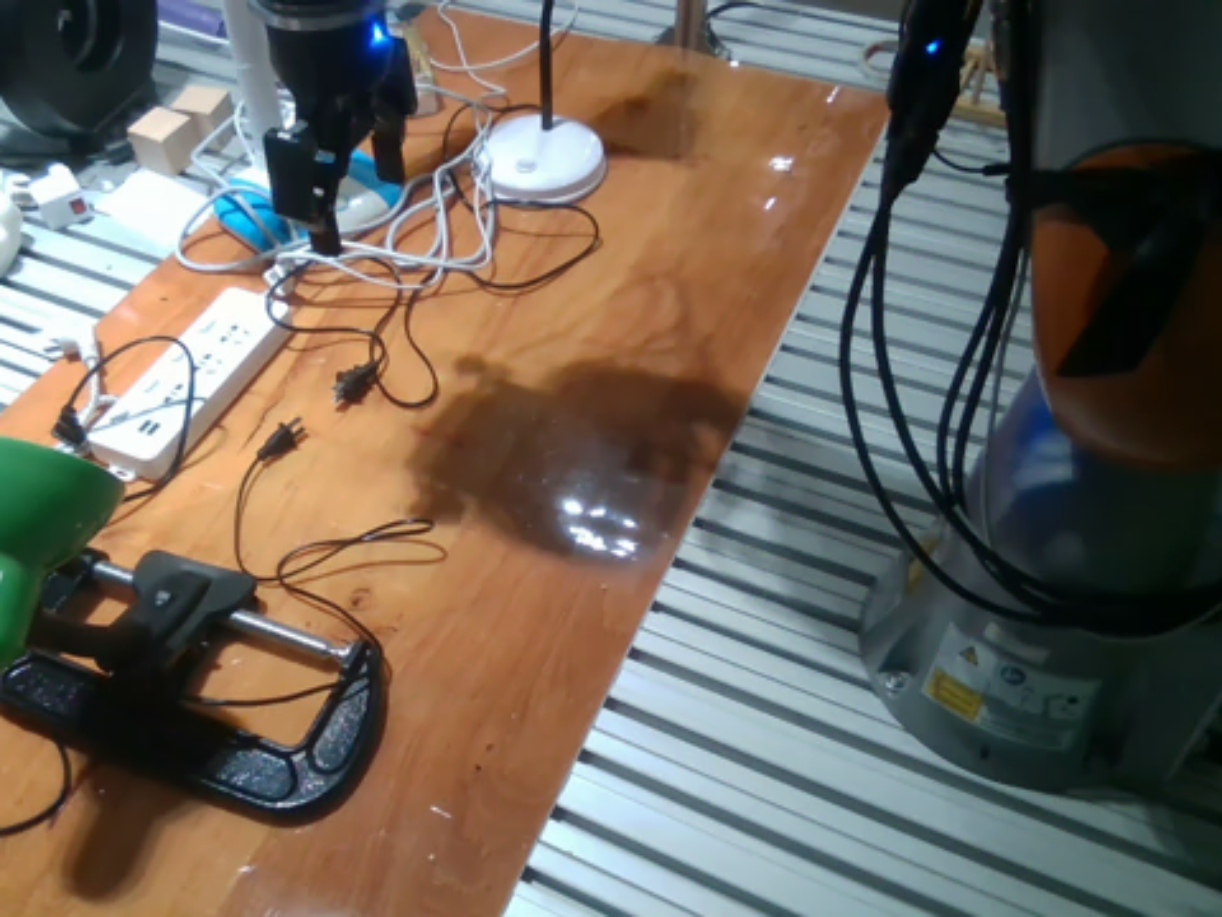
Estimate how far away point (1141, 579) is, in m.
0.652
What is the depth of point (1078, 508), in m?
0.661
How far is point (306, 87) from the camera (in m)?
0.731
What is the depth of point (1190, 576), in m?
0.657
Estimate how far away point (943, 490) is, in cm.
72.7
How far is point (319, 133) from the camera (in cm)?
74.9
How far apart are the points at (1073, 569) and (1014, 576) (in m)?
0.032
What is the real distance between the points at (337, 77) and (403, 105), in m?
0.114
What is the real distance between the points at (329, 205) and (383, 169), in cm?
9.4
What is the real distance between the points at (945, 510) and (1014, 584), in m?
0.063
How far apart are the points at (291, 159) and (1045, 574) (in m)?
0.514
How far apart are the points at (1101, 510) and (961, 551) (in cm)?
8.3
